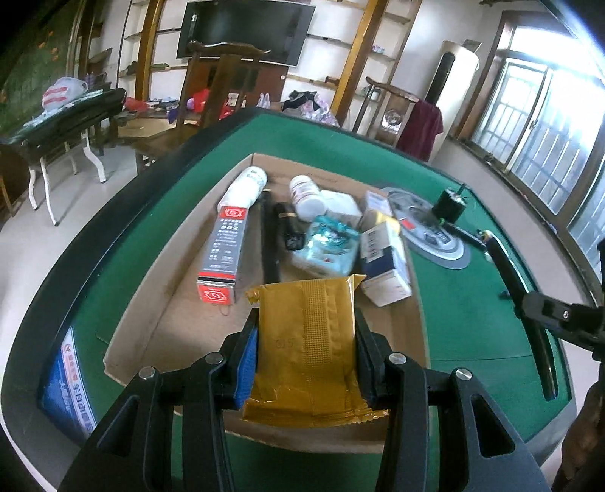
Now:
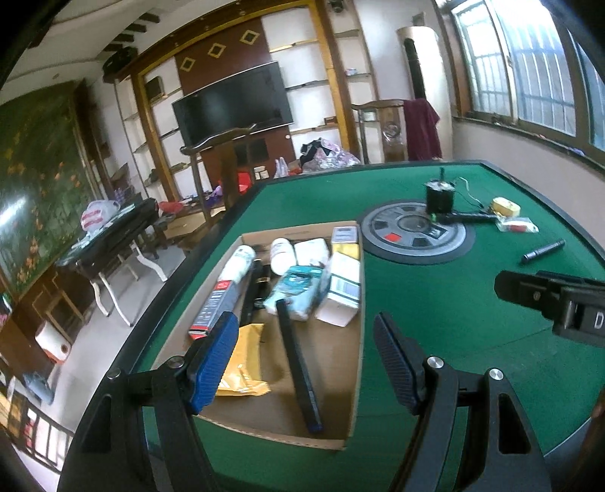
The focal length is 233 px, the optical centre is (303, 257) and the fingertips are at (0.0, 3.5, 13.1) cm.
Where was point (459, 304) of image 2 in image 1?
[461, 312]
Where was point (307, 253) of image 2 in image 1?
[336, 207]
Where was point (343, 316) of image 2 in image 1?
[390, 296]
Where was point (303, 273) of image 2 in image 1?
[337, 229]
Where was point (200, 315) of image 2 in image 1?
[211, 253]
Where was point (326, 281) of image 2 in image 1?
[374, 250]
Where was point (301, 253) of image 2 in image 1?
[329, 203]
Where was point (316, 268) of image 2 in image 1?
[350, 228]
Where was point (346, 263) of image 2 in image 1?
[394, 239]
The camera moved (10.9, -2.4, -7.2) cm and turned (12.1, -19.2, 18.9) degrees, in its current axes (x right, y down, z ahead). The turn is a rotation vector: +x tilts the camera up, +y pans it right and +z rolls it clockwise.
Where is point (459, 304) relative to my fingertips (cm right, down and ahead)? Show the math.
In image 1: (461, 312)
Lens distortion: too large to triangulate
Depth by eye ≈ 21.8 cm
Right of the camera ≈ 17.8 cm
Down from the camera ≈ 5.3 cm
From the fingertips = (right, down, depth) − fingertips = (17.8, 5.3, 21.8) − (0.0, 3.5, 13.1) = (17.8, 1.8, 8.7) cm
Is that point where the fingertips would close? no
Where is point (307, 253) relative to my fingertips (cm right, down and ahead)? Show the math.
In image 1: (336, 207)
Lens distortion: small
Without the rotation = (336, 207) rotated by (-12.1, 19.2, -18.9) degrees = (408, 232)
Parallax in x = 408 − 307 = 101 px
Pixels from centre = 408 − 303 = 105 px
Depth = (focal length × move right − pixels from centre × move ahead) ÷ parallax = (233 × 10.9 − 105 × (-7.2)) ÷ 101 = (2539.7 − (-756)) ÷ 101 = 3295.7 ÷ 101 = 32.6 cm
Right of the camera = (x − centre x) × depth ÷ focal length = (307 − 303) × 32.6 ÷ 233 = 0.6 cm
Down from the camera = (y − centre y) × depth ÷ focal length = (253 − 257) × 32.6 ÷ 233 = -0.6 cm
From the fingertips = (right, down, depth) − fingertips = (0.6, -0.6, 32.6) − (0.0, 3.5, 13.1) = (0.6, -4.1, 19.5) cm
Is that point where the fingertips would close? no
